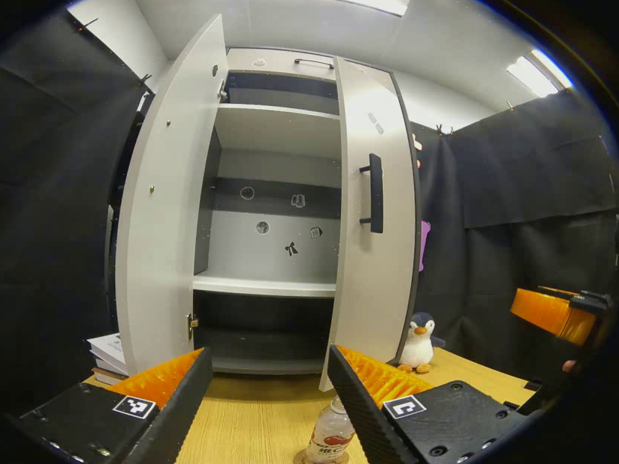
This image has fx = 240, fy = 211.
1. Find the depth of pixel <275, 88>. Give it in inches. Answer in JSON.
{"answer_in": 22.1}
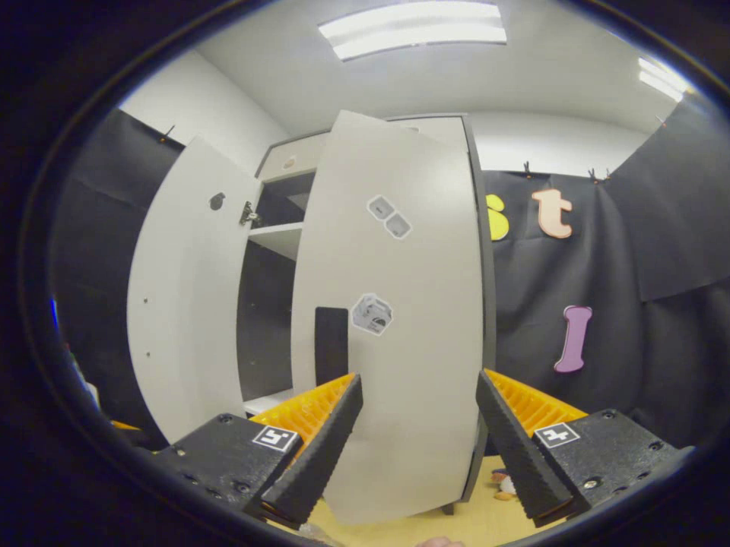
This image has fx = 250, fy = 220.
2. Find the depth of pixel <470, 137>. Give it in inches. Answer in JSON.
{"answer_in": 16.3}
